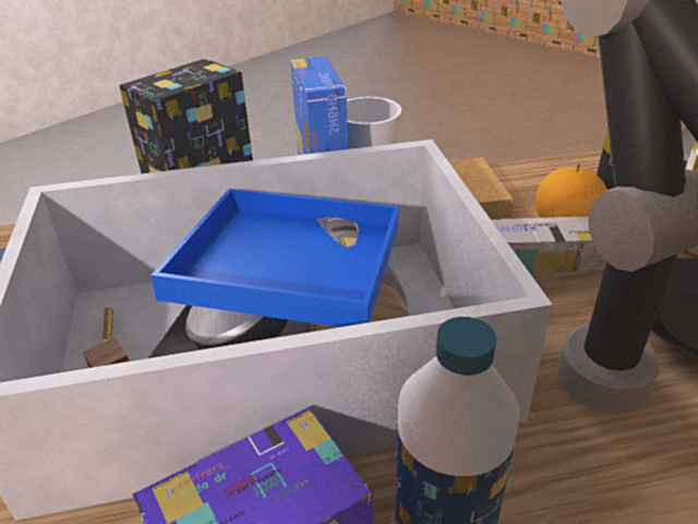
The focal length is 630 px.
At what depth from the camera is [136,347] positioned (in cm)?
56.9

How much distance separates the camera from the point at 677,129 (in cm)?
40.0

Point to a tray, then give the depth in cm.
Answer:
(281,259), 51.5 cm

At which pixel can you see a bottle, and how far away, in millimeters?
(455, 431), 326 millimeters

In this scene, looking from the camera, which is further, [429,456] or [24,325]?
[24,325]

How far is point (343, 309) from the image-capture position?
1.430 ft

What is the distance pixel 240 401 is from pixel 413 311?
0.231 metres

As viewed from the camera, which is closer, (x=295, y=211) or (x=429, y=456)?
(x=429, y=456)

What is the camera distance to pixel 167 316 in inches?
23.71

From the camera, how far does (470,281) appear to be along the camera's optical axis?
0.544 metres

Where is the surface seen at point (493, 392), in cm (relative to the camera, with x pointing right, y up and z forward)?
(7.5, -6.8, 32.9)

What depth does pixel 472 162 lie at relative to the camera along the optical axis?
0.754 meters

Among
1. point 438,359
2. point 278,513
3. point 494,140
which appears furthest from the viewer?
point 494,140

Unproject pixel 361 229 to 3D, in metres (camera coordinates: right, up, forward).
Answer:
(0.011, 0.029, 0.561)

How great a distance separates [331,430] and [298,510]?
0.093 m

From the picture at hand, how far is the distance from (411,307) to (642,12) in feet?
1.047

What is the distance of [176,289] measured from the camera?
0.458 m

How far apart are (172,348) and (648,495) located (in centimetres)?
39.1

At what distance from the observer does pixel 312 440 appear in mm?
403
